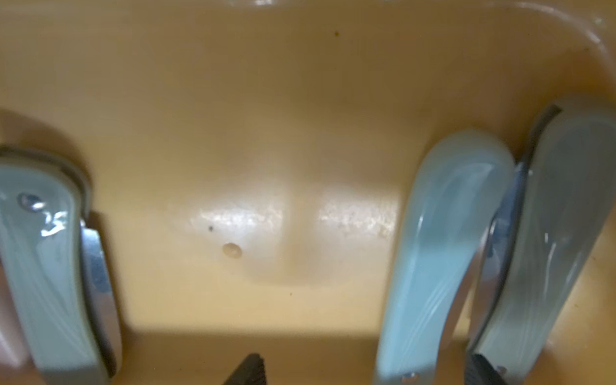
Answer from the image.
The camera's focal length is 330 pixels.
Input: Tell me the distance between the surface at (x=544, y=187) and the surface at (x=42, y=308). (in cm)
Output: 15.0
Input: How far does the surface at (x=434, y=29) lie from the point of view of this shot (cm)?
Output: 6.8
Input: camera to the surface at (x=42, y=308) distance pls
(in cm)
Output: 11.9
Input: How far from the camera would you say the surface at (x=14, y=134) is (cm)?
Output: 9.9
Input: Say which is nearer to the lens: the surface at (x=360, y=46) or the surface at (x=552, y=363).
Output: surface at (x=360, y=46)
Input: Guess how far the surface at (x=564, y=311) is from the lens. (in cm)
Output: 10.0
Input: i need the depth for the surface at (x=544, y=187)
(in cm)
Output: 7.3
